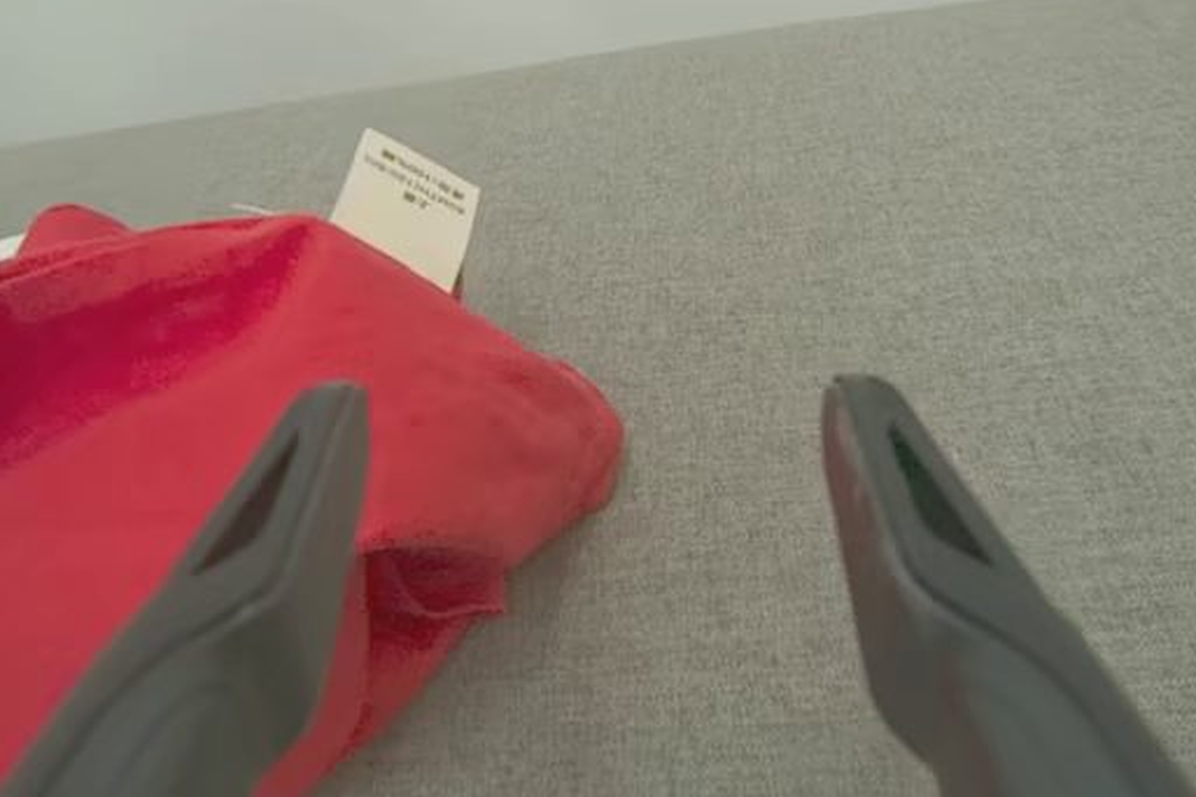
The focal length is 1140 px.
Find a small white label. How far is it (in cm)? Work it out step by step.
Location: (411, 206)
Endpoints: (348, 177), (467, 241)
Size in pixels = √((467 - 348)² + (241 - 177)²) = 135 px
Real size ≈ 2.5 cm
Depth = focal length × real size / size in pixels = 1140 × 2.5 / 135 = 21.1 cm
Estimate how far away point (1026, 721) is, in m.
0.073
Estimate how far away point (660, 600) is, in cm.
21.5
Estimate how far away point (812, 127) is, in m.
0.351
